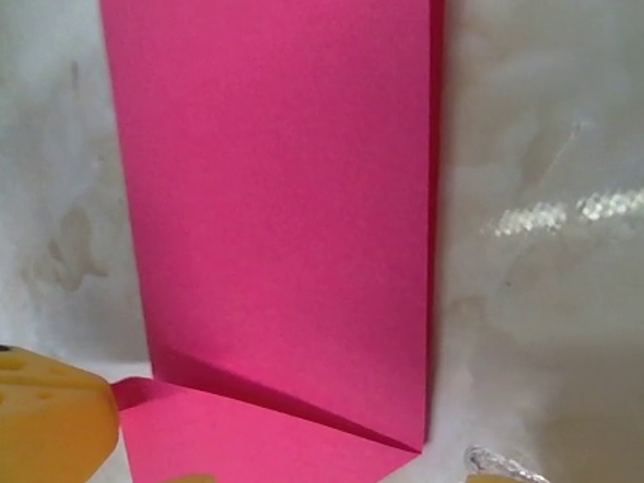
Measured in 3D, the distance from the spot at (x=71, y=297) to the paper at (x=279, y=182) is 12.4 centimeters.
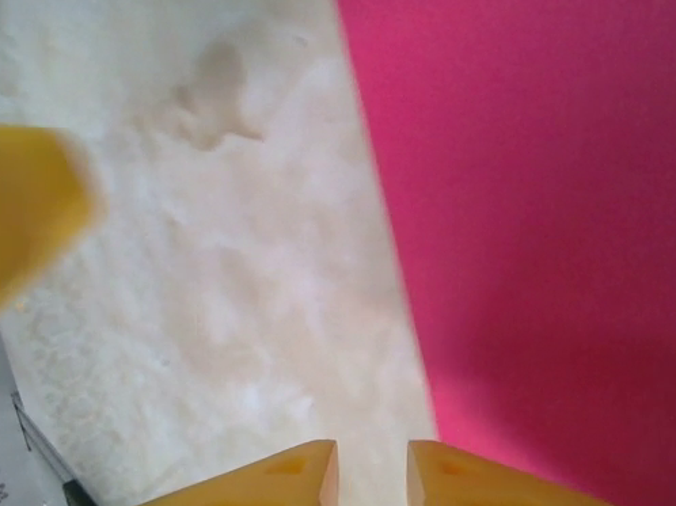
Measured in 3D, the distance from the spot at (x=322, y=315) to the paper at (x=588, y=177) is 7.7 centimeters.
